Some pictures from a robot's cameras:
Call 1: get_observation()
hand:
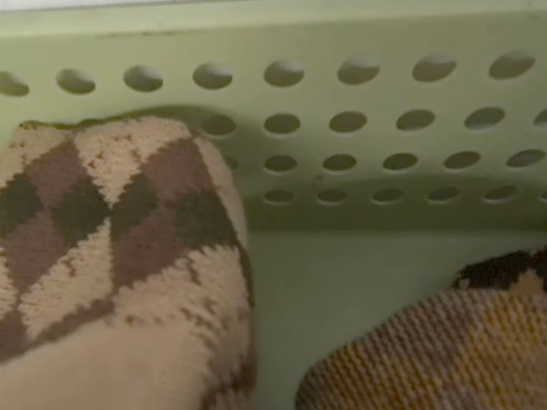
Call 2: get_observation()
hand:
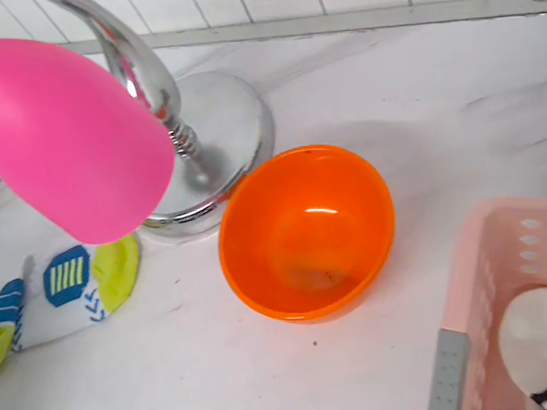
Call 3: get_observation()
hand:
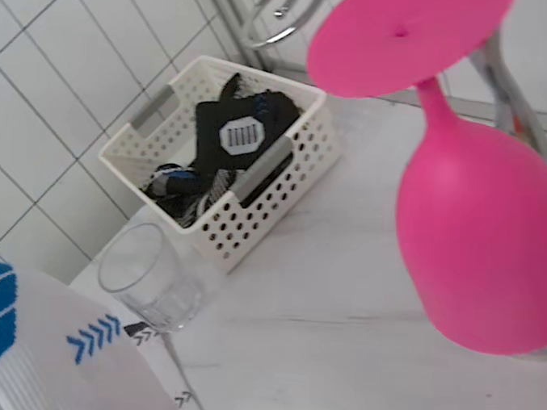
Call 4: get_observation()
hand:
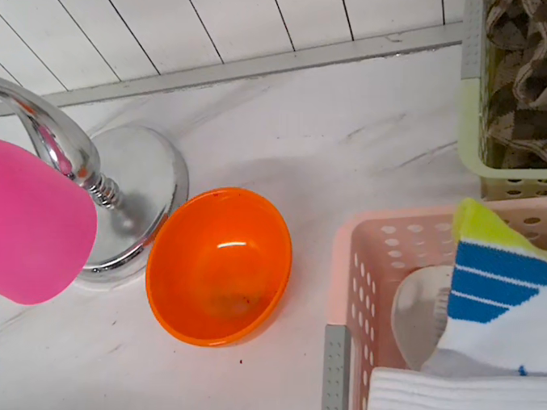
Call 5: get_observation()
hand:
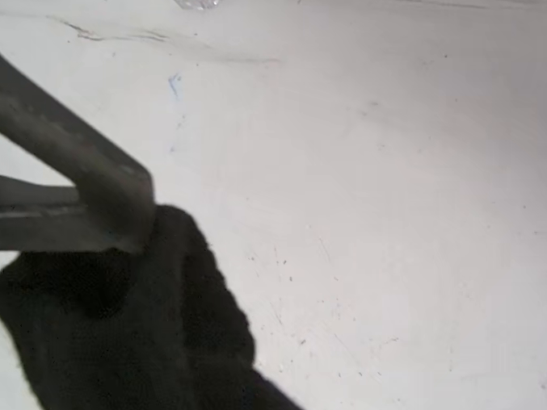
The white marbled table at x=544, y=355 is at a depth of 28.1 cm.
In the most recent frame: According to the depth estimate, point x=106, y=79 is 42.7 cm from the camera.
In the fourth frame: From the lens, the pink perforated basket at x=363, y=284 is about 34.9 cm away.
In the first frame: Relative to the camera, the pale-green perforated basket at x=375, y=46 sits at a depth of 10.9 cm.
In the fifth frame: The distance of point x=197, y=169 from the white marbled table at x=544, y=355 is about 22.6 cm.
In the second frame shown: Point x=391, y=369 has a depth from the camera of 34.2 cm.
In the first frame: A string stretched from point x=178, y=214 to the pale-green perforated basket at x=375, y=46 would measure 4.9 cm.
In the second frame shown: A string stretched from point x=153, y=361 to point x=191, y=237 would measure 9.6 cm.
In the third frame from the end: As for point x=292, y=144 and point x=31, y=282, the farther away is point x=292, y=144.
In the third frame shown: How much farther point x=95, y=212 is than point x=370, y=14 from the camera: 56.6 cm.
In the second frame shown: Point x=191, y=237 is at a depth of 43.9 cm.
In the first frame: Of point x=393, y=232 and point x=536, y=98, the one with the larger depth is point x=393, y=232.
